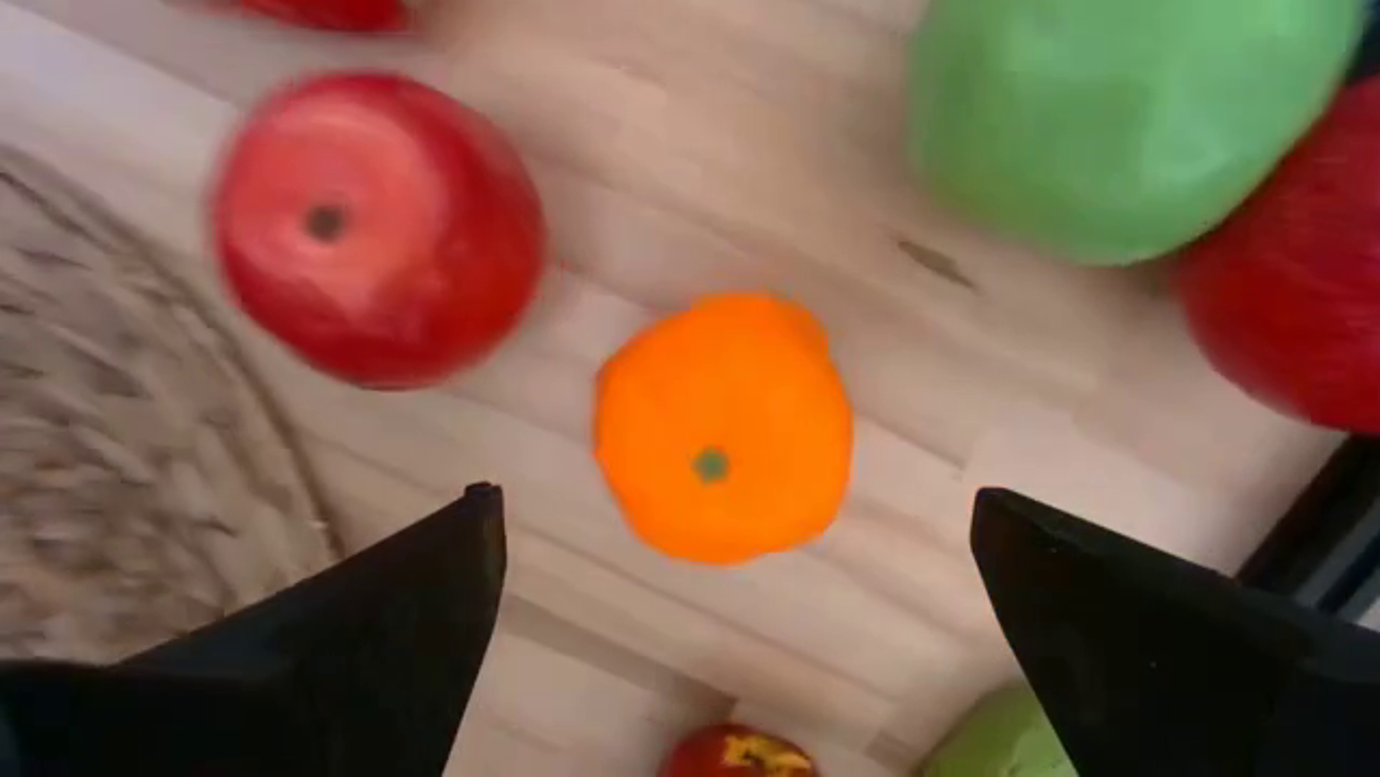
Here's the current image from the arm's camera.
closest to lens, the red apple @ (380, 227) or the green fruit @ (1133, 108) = green fruit
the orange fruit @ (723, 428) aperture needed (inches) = 2.5
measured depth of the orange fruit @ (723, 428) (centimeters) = 16.5
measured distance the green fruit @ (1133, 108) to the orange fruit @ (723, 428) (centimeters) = 10.2
